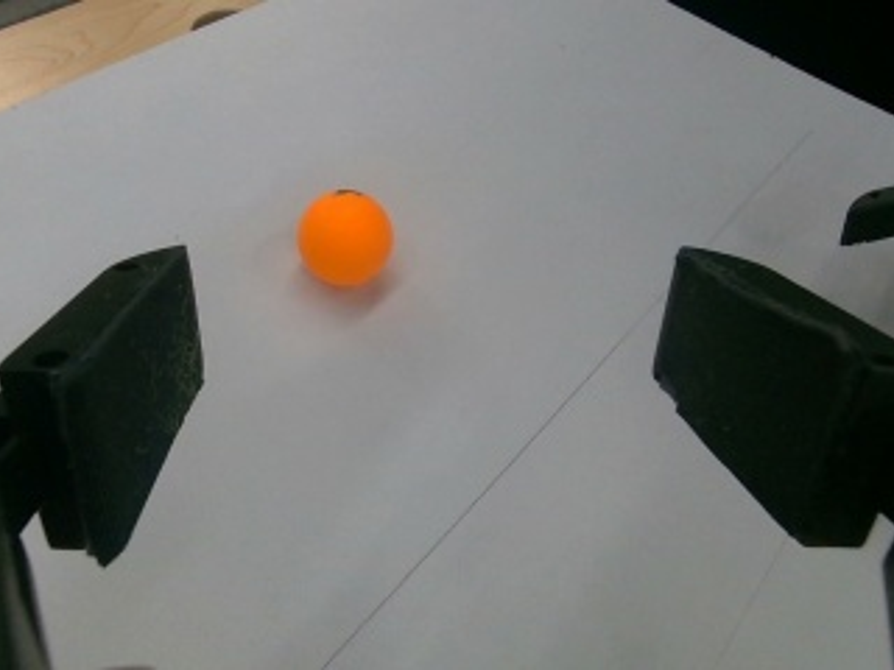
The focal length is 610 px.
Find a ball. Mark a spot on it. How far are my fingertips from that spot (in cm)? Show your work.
Where the fingertips would meet: pixel (417, 308), depth: about 10.8 cm
Ball: pixel (345, 238), depth: about 24.0 cm
Forward = object depth - fingertip depth = 24.0 - 10.8 = 13.2 cm
Right of the fingertips: about -2.3 cm
Down from the fingertips: about -3.4 cm
Distance = sqrt(forward^2 + right^2 + down^2) = sqrt(13.2^2 + (-2.3)^2 + (-3.4)^2) = 13.8 cm
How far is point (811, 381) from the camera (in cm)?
7.4
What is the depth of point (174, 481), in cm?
21.4
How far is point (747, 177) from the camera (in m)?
0.338
